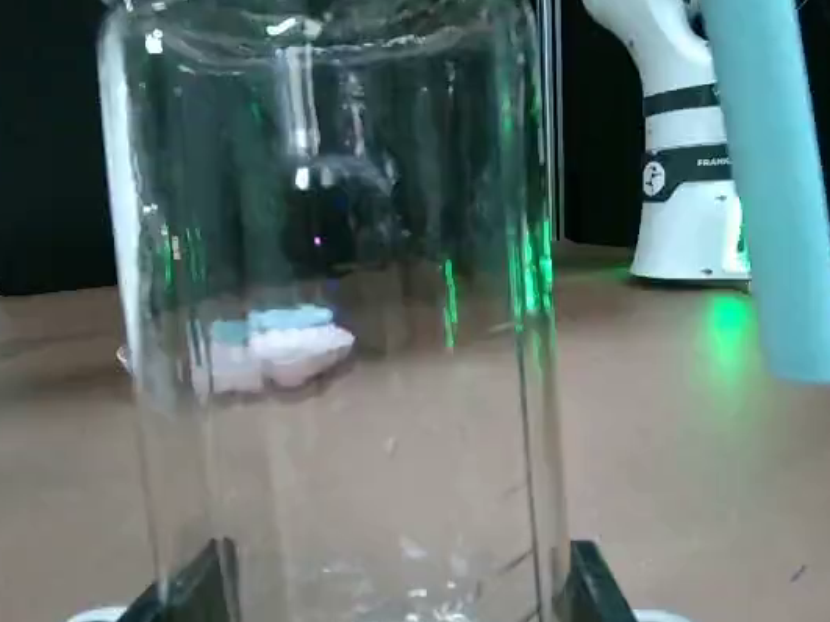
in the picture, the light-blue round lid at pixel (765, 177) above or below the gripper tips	above
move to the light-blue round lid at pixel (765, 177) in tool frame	7.0 cm right; 8.8 cm up; 3.3 cm back
